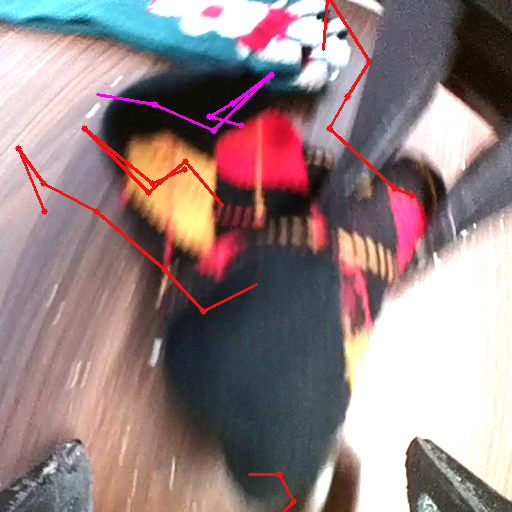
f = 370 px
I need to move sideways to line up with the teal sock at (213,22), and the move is 2.0 cm left.
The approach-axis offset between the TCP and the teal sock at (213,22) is 14.1 cm.
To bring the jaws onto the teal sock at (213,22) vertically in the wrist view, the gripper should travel 13.8 cm up.
